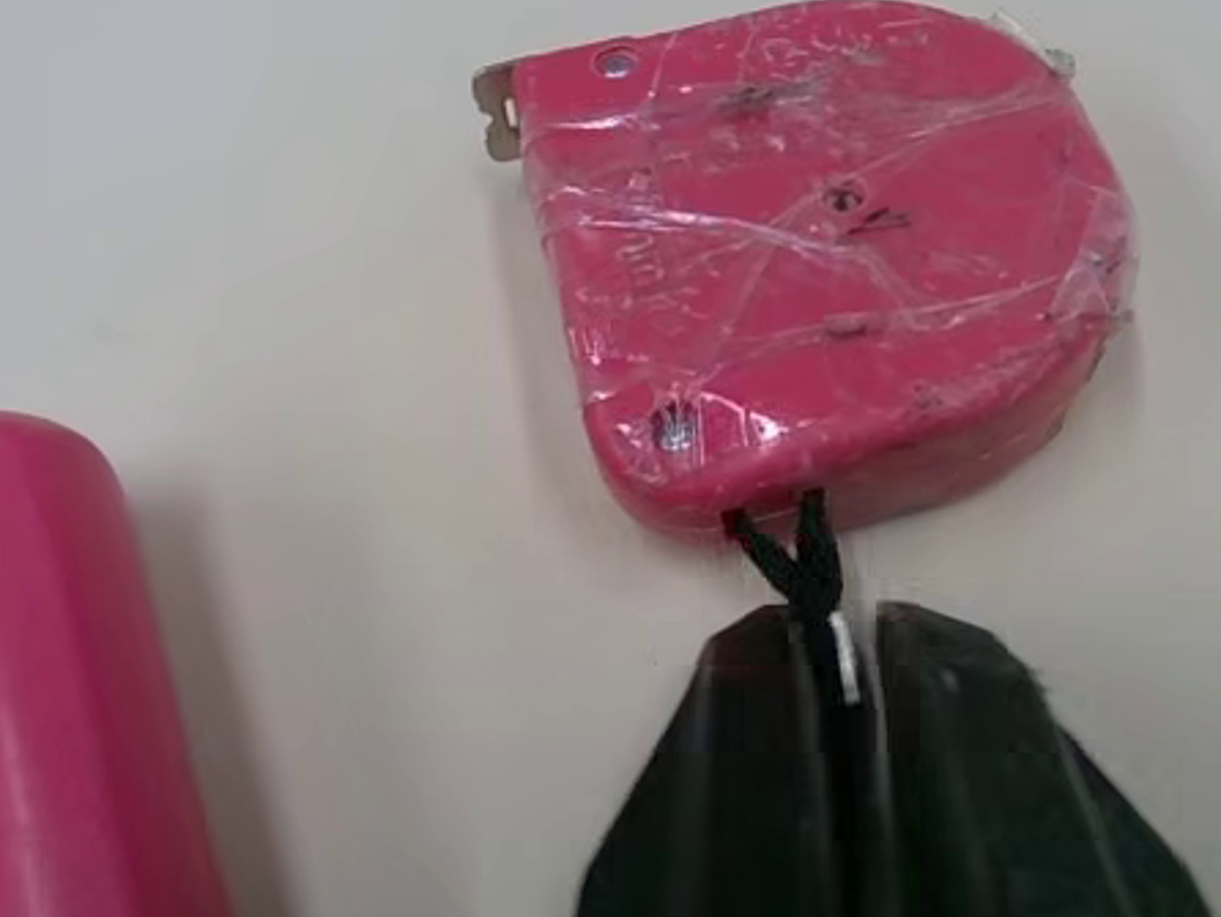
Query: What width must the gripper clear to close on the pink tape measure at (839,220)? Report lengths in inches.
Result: That'd be about 2.2in.
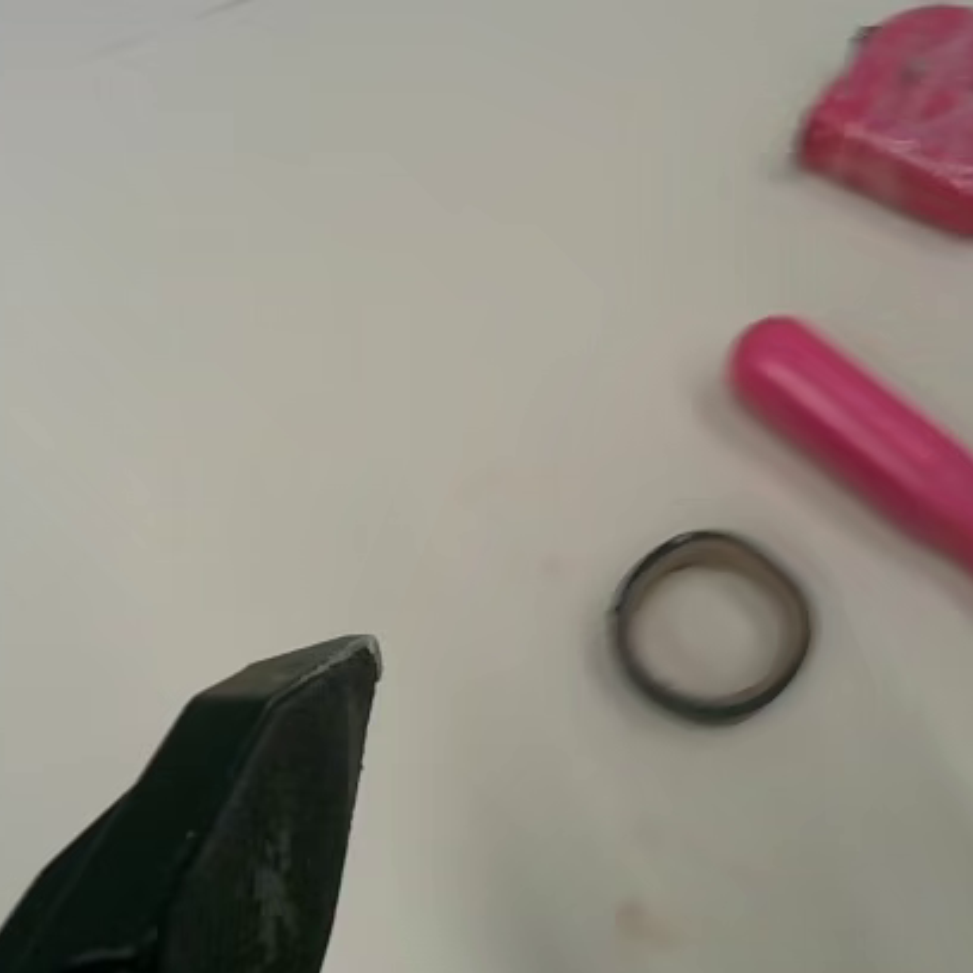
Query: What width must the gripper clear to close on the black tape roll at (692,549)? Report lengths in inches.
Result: That'd be about 1.6in.
